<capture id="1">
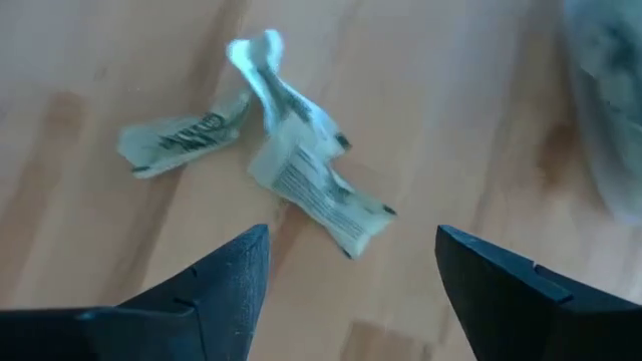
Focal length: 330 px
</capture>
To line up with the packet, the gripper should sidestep left.
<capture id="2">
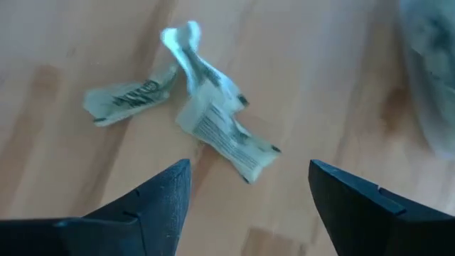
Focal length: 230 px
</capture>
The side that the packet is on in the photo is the left.
